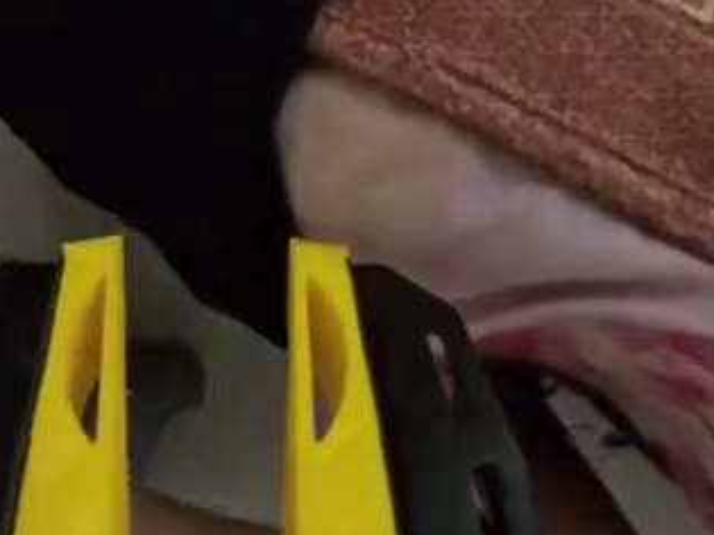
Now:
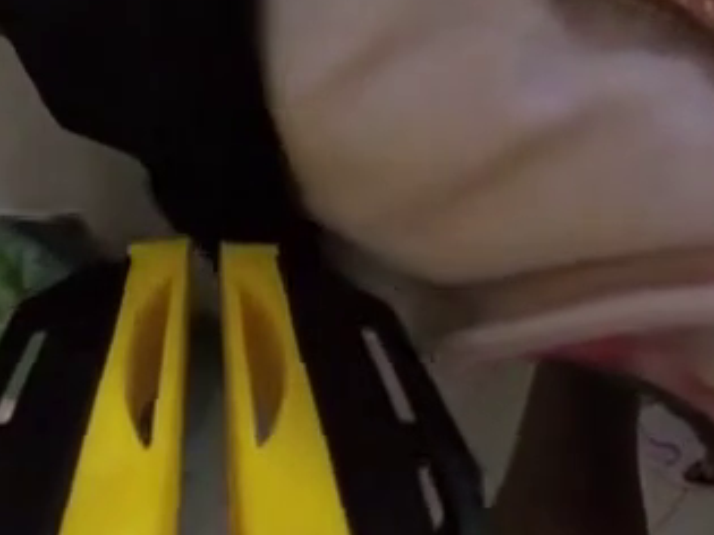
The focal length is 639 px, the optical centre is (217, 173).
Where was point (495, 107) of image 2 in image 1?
[445, 216]
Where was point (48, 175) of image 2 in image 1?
out of view
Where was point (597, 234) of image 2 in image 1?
[506, 284]
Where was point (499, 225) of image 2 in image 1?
[448, 280]
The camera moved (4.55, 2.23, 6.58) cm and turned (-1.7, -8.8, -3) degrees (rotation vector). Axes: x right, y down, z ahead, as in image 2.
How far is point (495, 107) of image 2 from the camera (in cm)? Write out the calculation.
In image 1: (445, 216)
Lens distortion: too large to triangulate
Depth by eye ≈ 10.0 cm
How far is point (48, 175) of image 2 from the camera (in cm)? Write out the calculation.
In image 1: out of view, so can't triangulate
Depth by eye ≈ 95.2 cm
